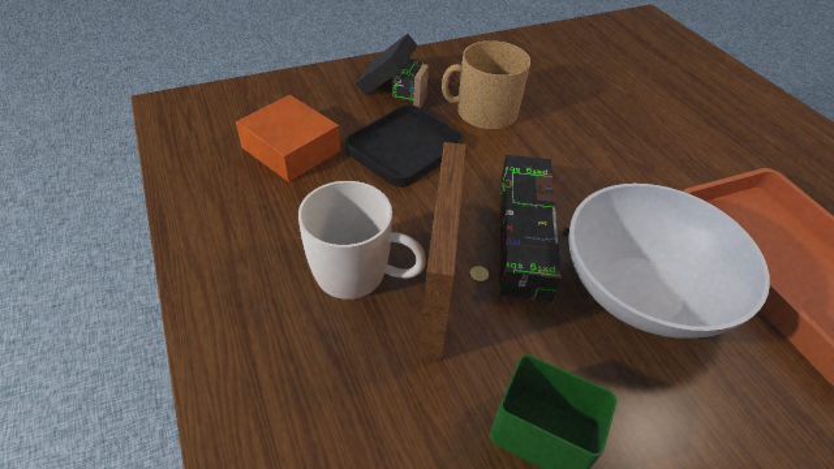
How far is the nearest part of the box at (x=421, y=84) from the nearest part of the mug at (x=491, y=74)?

2.9 cm.

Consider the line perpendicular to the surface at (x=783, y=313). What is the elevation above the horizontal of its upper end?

0 degrees.

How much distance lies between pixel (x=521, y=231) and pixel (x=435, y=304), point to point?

18.3 cm.

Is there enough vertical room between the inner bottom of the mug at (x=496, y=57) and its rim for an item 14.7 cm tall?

Nope.

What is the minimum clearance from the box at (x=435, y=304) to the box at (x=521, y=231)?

5.8 cm.

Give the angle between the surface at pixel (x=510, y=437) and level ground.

90 degrees.

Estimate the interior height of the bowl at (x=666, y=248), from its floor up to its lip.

7.0 cm.

